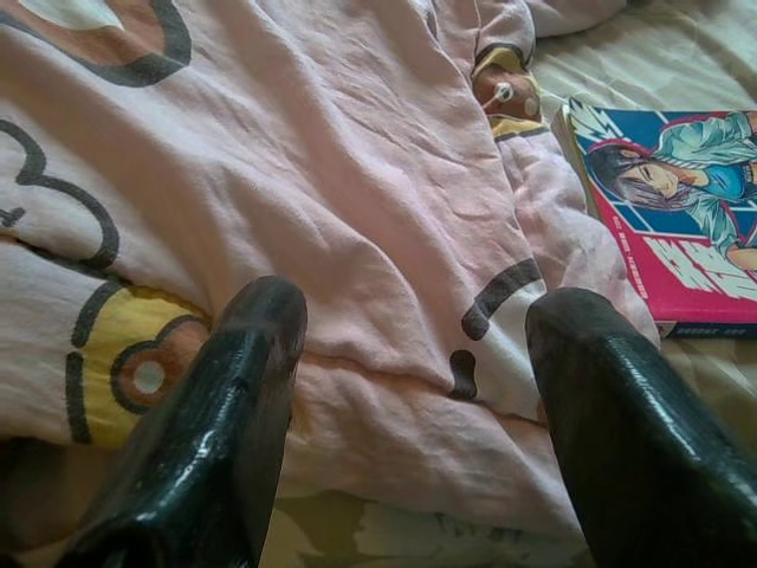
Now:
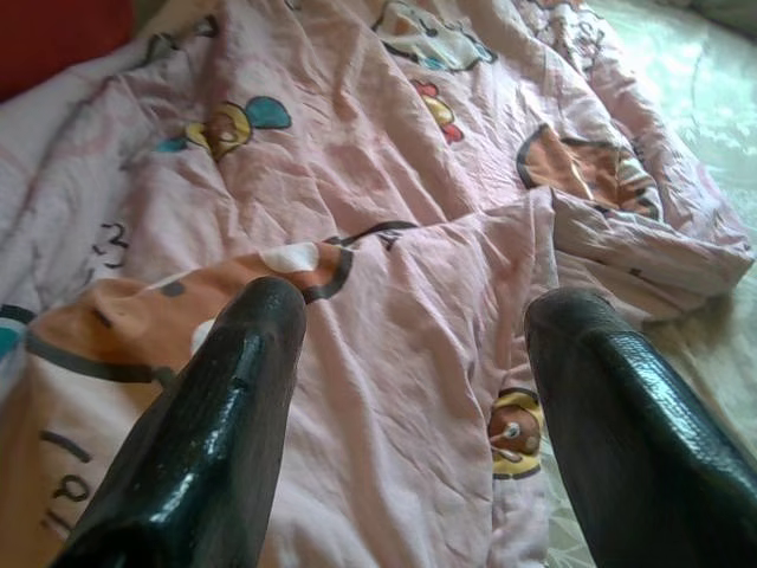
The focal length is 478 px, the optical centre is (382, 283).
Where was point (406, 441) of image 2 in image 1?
[369, 111]
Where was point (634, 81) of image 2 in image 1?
out of view
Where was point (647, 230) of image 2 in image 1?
out of view
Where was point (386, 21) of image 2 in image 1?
out of view
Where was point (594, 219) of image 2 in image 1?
out of view
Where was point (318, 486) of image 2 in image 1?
[256, 150]
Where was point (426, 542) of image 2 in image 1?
[427, 207]
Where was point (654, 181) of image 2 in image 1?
out of view
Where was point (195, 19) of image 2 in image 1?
out of view
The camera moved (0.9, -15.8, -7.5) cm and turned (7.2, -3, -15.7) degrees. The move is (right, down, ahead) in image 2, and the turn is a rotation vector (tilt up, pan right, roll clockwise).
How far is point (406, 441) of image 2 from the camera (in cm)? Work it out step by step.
In image 1: (369, 111)
Lens distortion: small
With the camera's turn undone = (369, 111) rotated by (-7.2, 3, 15.7) degrees = (431, 181)
Parallax in y = 181 - 441 = -260 px
Pixels from centre = 181 - 283 = -102 px
Depth = (focal length * move down - pixels from centre * move ahead) / parallax = (478 * (-15.8) - (-102) * (-7.5)) / (-260) = (-7552.4 - 765) / (-260) = -8317.4 / (-260) = 32.0 cm
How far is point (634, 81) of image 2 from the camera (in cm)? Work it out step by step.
In image 1: out of view, so can't triangulate
Estimated depth ≈ 70.5 cm
